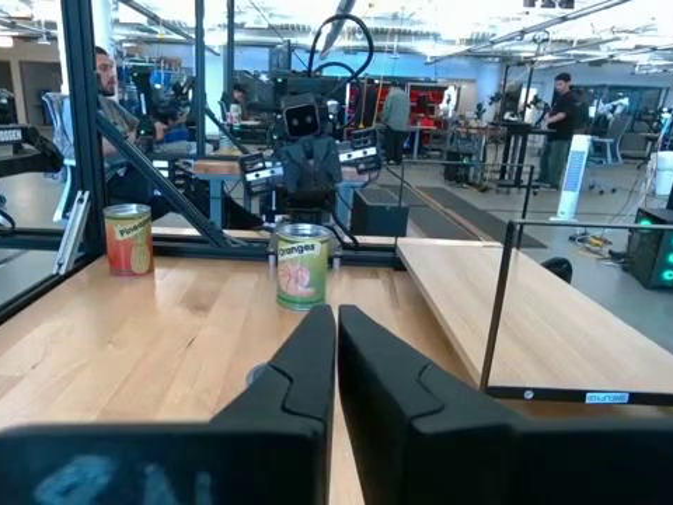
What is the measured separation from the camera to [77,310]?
54.9cm

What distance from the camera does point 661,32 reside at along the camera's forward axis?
483.3 cm

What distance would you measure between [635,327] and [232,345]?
2892mm

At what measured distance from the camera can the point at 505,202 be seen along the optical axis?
509.9cm

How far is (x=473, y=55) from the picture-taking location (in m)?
4.899

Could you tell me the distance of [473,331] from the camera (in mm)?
470

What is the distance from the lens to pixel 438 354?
0.510 m

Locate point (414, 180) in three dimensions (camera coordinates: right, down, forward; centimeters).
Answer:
(90.1, -85.0, 544.1)

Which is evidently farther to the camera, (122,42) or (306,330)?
(122,42)

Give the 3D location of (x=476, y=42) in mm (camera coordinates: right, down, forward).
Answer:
(1439, -2180, 4828)

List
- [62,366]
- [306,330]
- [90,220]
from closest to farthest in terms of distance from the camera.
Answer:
1. [306,330]
2. [62,366]
3. [90,220]

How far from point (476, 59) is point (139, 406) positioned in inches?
208.57

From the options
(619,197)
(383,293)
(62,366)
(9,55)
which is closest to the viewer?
(62,366)

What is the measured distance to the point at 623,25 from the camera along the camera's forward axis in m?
4.829

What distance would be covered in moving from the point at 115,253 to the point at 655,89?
5723mm

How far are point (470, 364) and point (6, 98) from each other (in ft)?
16.065

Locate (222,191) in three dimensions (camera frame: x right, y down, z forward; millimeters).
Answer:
(-525, -278, 2035)

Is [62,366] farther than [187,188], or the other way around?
[187,188]

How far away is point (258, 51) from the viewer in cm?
411.0

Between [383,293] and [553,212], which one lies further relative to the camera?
[553,212]

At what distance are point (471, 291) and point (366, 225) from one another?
2.152m

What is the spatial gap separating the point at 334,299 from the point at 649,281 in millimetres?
3515

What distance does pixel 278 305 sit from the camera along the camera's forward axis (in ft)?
1.980
